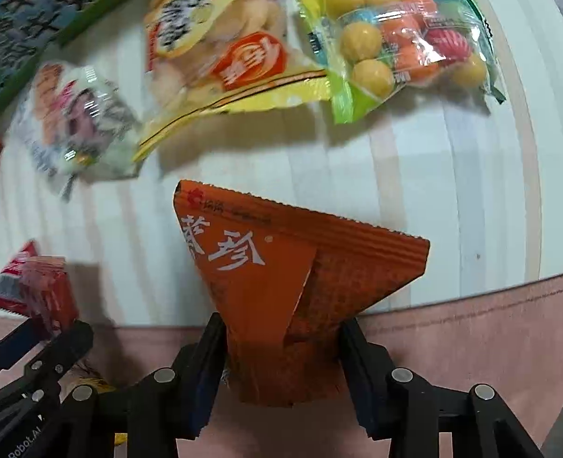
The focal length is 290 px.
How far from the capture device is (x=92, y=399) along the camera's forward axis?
0.182ft

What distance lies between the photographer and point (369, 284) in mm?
74

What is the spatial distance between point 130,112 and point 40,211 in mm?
109

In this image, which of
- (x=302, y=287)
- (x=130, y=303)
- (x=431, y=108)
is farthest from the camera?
(x=130, y=303)

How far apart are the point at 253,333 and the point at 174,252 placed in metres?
0.07

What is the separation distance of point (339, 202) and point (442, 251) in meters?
0.05

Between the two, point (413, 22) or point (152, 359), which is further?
point (152, 359)

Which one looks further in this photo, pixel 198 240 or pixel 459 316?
pixel 459 316

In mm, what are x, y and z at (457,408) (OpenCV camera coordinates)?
(49, 49, 58)

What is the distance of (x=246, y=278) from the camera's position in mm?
77

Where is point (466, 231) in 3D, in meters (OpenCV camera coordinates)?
(0.083, 0.000, 0.110)

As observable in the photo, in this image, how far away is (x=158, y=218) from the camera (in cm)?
13.6

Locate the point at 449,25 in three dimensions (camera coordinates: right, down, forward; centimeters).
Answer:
(7.8, -9.7, 9.3)

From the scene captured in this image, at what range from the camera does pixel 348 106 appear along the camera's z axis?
0.344ft

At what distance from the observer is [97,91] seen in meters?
0.13

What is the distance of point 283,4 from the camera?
0.352ft

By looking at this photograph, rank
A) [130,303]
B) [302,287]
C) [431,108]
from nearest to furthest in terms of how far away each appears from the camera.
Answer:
[302,287] → [431,108] → [130,303]

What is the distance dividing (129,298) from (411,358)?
0.16 meters

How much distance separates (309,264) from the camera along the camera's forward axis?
0.242 ft

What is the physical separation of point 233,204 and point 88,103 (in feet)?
0.46

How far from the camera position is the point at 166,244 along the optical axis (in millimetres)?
137

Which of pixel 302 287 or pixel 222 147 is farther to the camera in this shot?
pixel 222 147

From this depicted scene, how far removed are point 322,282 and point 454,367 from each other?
10.9 centimetres
